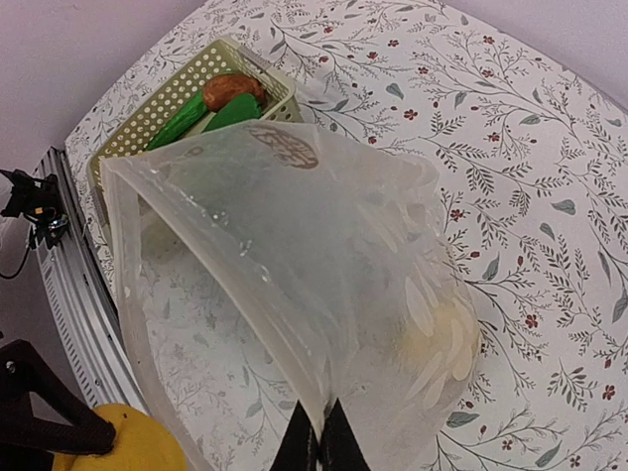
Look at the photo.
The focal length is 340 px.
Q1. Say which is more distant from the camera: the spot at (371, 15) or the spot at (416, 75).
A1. spot at (371, 15)

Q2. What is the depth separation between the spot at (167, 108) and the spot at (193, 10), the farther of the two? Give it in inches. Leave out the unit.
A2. 8.4

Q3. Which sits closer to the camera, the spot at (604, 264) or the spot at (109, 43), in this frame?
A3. spot at (604, 264)

